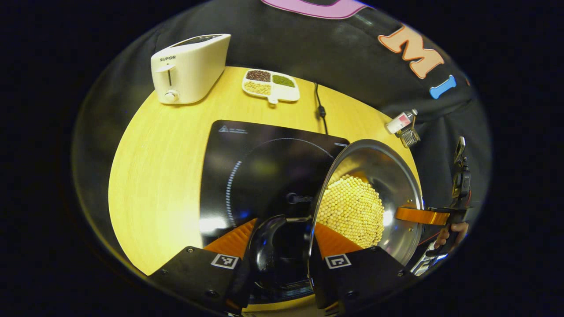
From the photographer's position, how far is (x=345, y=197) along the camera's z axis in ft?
0.625

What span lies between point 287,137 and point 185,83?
22.8 cm

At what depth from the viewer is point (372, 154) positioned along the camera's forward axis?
0.188 meters

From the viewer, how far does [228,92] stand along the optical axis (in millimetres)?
283

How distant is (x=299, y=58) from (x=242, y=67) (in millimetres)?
190

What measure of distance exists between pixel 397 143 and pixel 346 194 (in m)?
0.603

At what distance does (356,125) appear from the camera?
16.45 inches

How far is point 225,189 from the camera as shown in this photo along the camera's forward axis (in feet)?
0.540

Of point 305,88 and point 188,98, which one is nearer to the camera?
point 188,98

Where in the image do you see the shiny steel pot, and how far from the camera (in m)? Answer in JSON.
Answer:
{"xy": [387, 175], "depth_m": 0.209}

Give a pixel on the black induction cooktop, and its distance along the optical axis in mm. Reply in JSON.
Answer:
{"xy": [247, 171], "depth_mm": 182}

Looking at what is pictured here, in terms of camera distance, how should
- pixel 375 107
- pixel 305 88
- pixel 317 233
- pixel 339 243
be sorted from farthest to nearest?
1. pixel 375 107
2. pixel 305 88
3. pixel 317 233
4. pixel 339 243

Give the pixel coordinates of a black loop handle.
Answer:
(265, 247)

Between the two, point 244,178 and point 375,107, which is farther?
point 375,107

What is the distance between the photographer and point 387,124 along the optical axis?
1.702 feet

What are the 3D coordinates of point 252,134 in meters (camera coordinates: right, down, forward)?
(-0.044, -0.046, 0.205)

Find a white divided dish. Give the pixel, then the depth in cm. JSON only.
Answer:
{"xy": [271, 86], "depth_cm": 32.5}

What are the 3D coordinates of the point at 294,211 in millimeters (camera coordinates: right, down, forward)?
(16, 75, 175)

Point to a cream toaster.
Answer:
[189, 68]

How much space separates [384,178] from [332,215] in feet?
0.457

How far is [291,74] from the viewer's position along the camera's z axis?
0.406 meters

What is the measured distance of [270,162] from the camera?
0.653 feet
